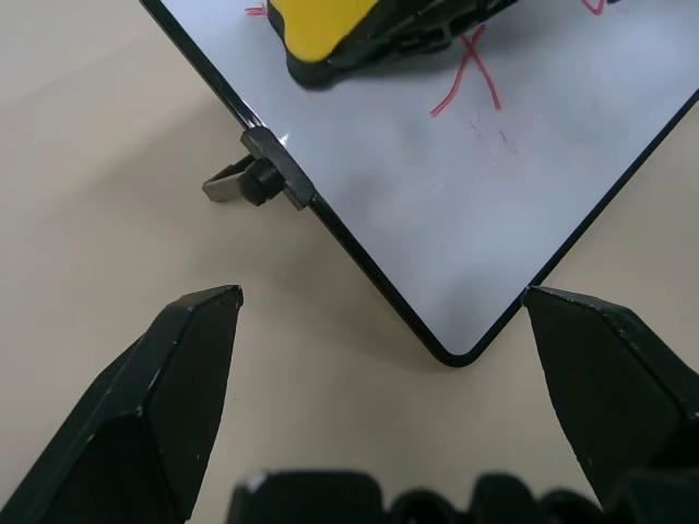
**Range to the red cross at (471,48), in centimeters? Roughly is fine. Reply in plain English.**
18 cm from the camera.

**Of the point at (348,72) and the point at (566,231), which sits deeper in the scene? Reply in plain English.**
I'd go with the point at (566,231).

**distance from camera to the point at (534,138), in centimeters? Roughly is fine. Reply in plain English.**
I'd estimate 19 cm.

